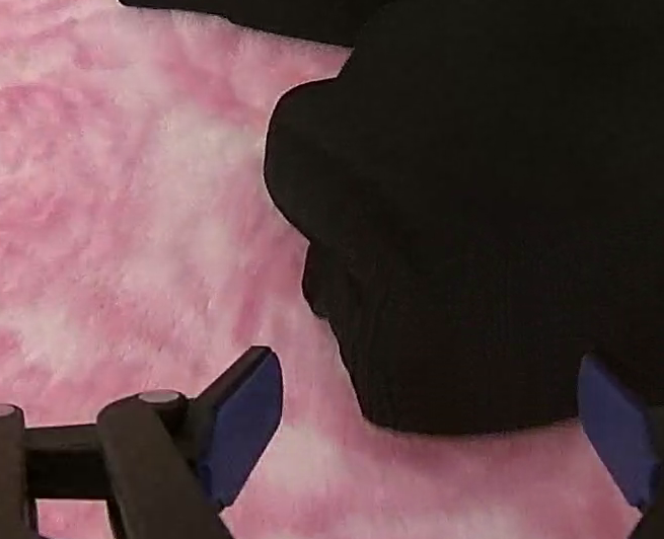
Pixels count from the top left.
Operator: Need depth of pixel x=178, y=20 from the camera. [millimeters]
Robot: 290 mm from the camera.
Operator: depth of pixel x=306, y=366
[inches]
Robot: 10 in from the camera.
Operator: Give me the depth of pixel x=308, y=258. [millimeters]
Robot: The depth is 259 mm.
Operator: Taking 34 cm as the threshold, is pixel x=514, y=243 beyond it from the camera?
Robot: No.
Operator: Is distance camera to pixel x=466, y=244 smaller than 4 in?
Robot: No.
